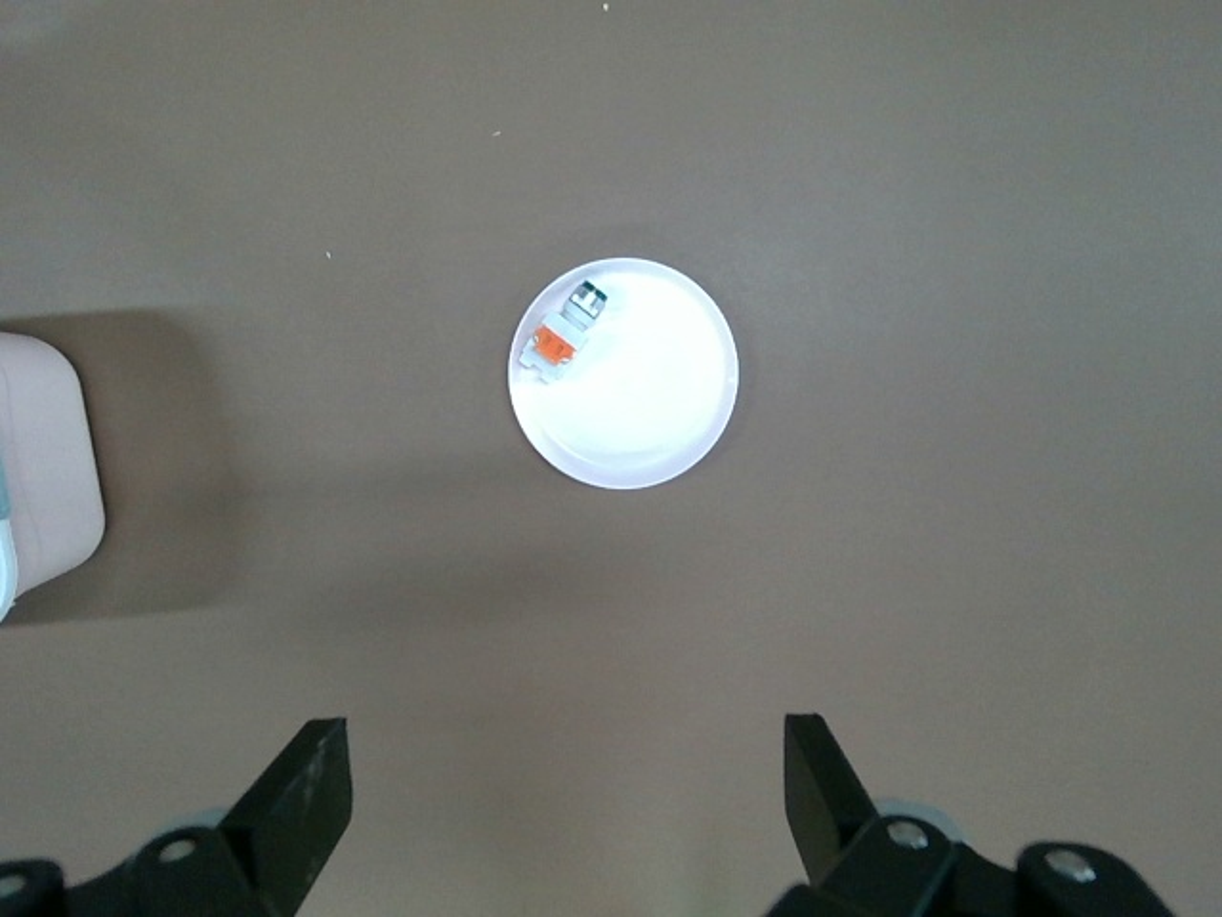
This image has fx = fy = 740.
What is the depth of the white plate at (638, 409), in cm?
59.2
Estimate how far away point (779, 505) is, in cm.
62.2
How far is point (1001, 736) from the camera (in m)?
0.65
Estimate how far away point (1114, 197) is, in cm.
58.6
